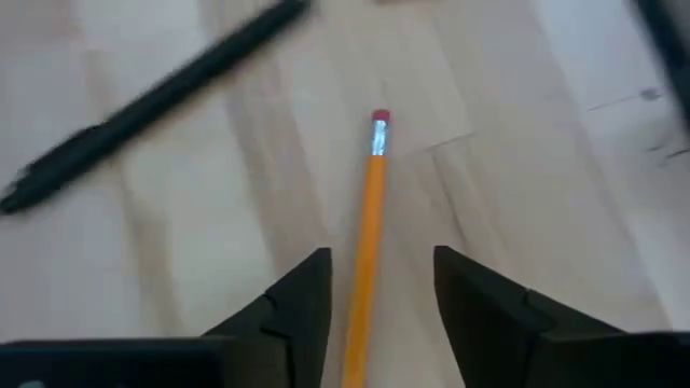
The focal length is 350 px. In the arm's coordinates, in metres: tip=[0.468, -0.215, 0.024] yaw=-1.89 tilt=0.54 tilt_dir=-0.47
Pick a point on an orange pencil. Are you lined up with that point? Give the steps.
Orange pencil: pixel (367, 233)
Spot straight below the gripper: (369, 259)
Error right in the image ~ 0.000 m
Error up in the image ~ 0.009 m
Image right, in the arm's axes = (cos(yaw), sin(yaw)) = (cos(-1.89), sin(-1.89)) = (-0.314, -0.949)
Image up, in the arm's axes = (-sin(yaw), cos(yaw)) = (0.949, -0.314)
Move = error right * image right + error up * image up = 0.000 * (-0.314, -0.949) + 0.009 * (0.949, -0.314) = (0.009, -0.003) m
Target = tip + move = (0.468, -0.215) + (0.009, -0.003) = (0.477, -0.218) m
Distance to move = sqrt(0.009**2 + (-0.003)**2) = 0.009 m
Lined up (within 0.02 m)? 0.009 < 0.02, so yes
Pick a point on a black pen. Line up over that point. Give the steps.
Black pen: pixel (151, 102)
Spot straight below the gripper: (369, 259)
Error right in the image ~ -0.084 m
Error up in the image ~ 0.060 m
Image right, in the arm's axes = (cos(yaw), sin(yaw)) = (cos(-1.89), sin(-1.89)) = (-0.314, -0.949)
Image up, in the arm's axes = (-sin(yaw), cos(yaw)) = (0.949, -0.314)
Move = error right * image right + error up * image up = -0.084 * (-0.314, -0.949) + 0.060 * (0.949, -0.314) = (0.083, 0.061) m
Target = tip + move = (0.468, -0.215) + (0.083, 0.061) = (0.551, -0.154) m
Distance to move = sqrt(0.083**2 + 0.061**2) = 0.103 m
Lined up to begin with (within 0.02 m)? 0.103 >= 0.02, so no
